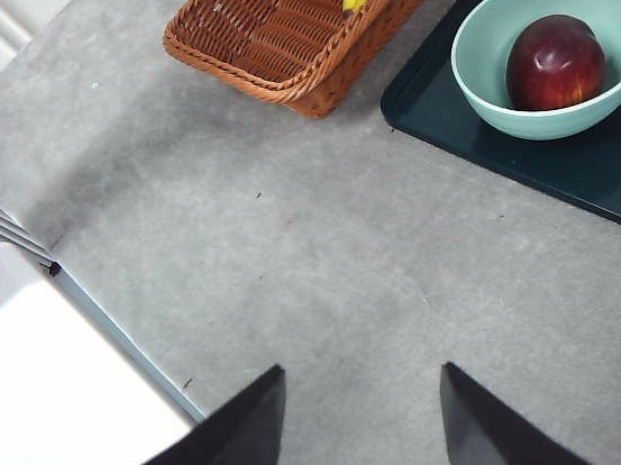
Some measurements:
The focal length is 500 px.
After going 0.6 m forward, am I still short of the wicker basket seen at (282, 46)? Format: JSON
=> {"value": false}
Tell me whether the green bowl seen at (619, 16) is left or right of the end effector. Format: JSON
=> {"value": "right"}
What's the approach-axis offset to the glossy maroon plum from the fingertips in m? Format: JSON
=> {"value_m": 0.222}
